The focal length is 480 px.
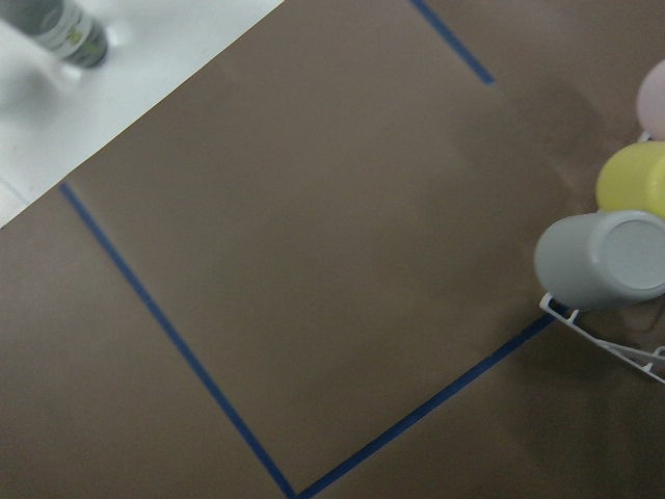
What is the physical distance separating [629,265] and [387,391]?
24.2 cm

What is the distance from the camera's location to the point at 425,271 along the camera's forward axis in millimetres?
459

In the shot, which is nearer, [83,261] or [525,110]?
[525,110]

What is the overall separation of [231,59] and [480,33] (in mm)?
245

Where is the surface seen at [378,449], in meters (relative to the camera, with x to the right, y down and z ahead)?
(0.043, 0.186, 0.456)

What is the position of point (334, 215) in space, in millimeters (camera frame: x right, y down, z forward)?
(1, -36, 469)

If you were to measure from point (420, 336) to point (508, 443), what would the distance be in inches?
4.97

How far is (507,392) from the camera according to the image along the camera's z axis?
448mm

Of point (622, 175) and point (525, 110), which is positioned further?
point (525, 110)

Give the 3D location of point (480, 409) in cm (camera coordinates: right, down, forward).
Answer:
(13.7, 14.6, 45.0)

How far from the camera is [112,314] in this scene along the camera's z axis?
483 mm

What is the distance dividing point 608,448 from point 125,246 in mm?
497

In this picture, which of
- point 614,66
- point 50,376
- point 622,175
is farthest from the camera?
point 50,376

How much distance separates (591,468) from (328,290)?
29.0cm

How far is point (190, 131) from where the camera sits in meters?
0.485

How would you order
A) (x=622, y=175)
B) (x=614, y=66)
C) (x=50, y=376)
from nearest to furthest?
(x=622, y=175) → (x=614, y=66) → (x=50, y=376)

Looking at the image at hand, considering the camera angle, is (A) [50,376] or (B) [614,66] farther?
(A) [50,376]

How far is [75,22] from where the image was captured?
0.580m

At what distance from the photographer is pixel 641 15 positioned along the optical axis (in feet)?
1.486

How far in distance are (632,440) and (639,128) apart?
28.7 centimetres

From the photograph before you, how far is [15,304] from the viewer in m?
0.492

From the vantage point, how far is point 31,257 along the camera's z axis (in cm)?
49.3

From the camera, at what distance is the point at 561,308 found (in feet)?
1.467
